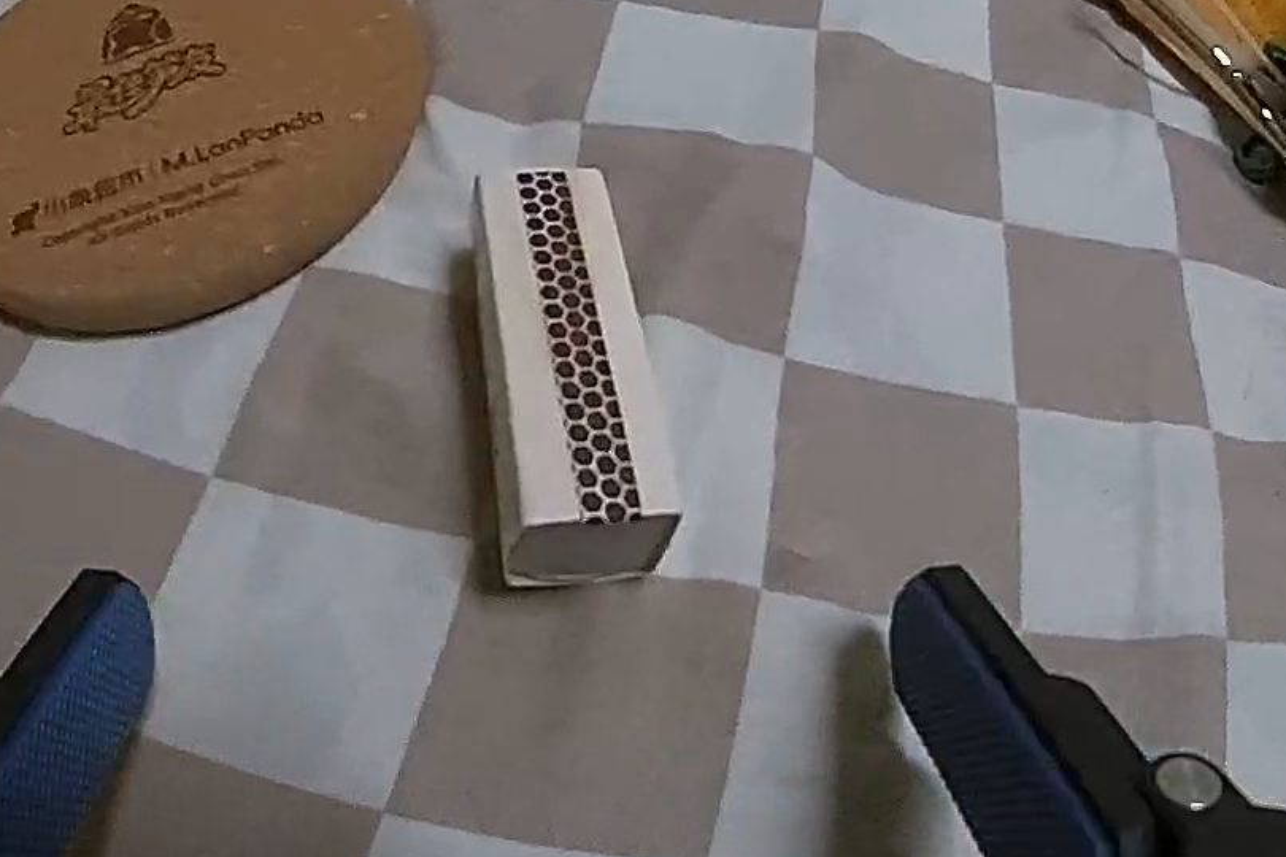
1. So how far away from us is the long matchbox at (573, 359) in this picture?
approximately 0.118 meters
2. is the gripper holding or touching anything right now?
No, nothing
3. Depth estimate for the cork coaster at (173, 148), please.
approximately 0.154 meters
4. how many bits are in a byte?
8 bits
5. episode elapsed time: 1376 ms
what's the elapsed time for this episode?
1376 ms
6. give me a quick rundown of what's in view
A small oblong box with a honeycomb-patterned strip lies on a checkered cloth. A round coaster-like disc with printed text is at the upper left, and part of a cluttered item with thin sticks shows at the upper right. Two gripper fingers reach in from the bottom corners.
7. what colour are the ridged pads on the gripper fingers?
The pads are dark blue.
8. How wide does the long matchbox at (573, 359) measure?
approximately 0.020 meters
